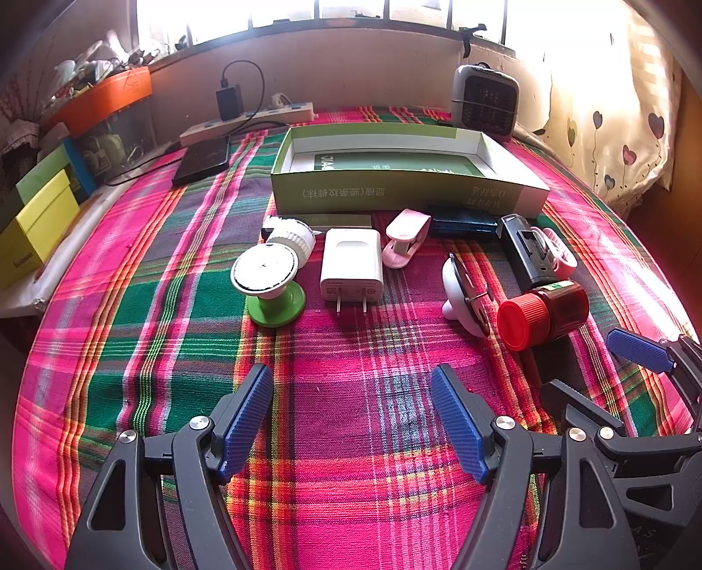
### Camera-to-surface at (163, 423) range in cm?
around 10.3 cm

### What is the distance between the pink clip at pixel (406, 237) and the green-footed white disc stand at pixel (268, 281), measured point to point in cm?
around 7.9 cm

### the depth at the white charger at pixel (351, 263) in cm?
around 14.2 cm

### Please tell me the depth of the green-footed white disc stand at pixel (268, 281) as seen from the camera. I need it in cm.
around 12.0 cm

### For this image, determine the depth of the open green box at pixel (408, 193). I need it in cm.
around 18.9 cm

